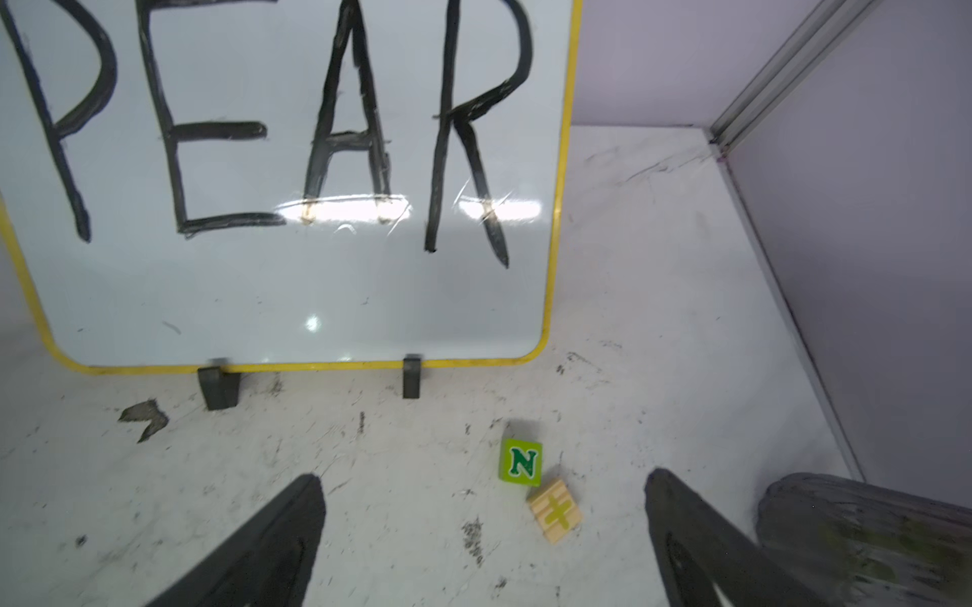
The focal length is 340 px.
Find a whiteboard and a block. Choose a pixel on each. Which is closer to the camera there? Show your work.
Whiteboard: pixel (254, 258), depth ≈ 22.9 cm
Block: pixel (555, 509), depth ≈ 25.5 cm
Depths: 22.9 < 25.5
Closer: whiteboard
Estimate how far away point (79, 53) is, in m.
0.19
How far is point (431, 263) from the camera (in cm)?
24.3
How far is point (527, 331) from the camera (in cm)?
26.6
